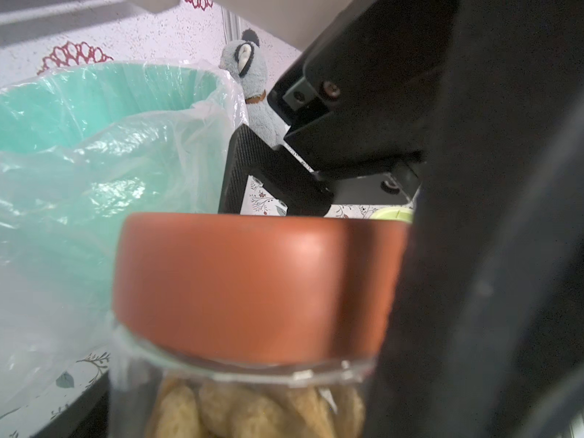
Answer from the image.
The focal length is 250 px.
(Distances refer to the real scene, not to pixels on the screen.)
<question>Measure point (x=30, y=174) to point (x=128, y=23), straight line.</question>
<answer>573 millimetres</answer>
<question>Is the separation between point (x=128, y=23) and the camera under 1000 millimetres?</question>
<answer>yes</answer>
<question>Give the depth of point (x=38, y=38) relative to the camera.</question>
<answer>358 millimetres</answer>
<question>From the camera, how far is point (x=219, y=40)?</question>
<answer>691 millimetres</answer>
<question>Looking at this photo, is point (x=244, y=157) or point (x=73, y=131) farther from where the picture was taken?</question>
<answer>point (x=73, y=131)</answer>
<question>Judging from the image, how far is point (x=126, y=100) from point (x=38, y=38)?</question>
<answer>286 millimetres</answer>
